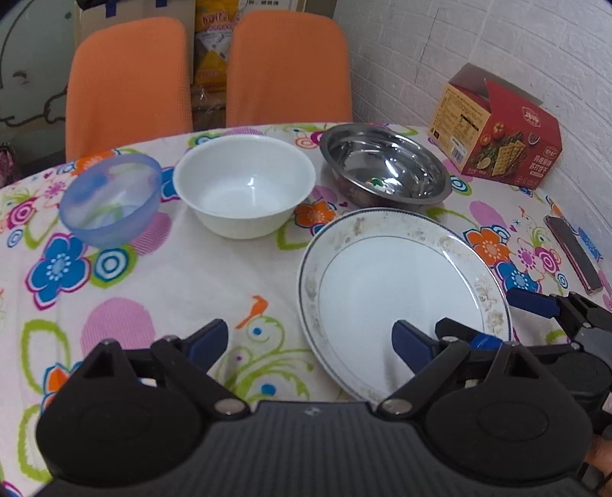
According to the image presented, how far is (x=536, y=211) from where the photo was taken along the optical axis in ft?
1.261

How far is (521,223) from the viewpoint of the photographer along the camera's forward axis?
0.345m

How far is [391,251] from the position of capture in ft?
0.803

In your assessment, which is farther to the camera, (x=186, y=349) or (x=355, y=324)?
(x=355, y=324)

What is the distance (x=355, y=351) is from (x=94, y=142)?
2.626 ft

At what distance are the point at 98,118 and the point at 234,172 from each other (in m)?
0.613

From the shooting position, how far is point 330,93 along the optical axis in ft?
2.489

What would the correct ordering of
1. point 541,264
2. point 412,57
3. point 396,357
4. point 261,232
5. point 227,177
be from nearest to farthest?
point 396,357 < point 261,232 < point 227,177 < point 541,264 < point 412,57

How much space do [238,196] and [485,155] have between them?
1.175 feet

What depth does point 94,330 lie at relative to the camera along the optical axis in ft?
0.510

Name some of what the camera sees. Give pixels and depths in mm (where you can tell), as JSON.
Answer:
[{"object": "large white plate", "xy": [402, 290], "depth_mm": 231}, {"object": "translucent blue bowl", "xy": [111, 195], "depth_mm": 227}, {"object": "white bowl", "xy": [244, 183], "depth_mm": 272}, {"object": "steel bowl", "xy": [386, 164], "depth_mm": 311}, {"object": "dark phone", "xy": [574, 252]}, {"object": "red cracker box", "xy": [497, 129], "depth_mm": 323}]

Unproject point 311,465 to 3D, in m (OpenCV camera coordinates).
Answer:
(-0.001, 0.039, 0.042)

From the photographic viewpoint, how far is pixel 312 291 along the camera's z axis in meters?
0.193

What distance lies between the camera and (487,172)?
39.0 cm

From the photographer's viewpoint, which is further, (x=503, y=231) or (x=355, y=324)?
(x=503, y=231)

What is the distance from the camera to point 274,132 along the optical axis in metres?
0.358

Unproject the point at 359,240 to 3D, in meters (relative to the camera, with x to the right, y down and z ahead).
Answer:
(0.037, -0.011, 0.238)

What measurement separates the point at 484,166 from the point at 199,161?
0.402m
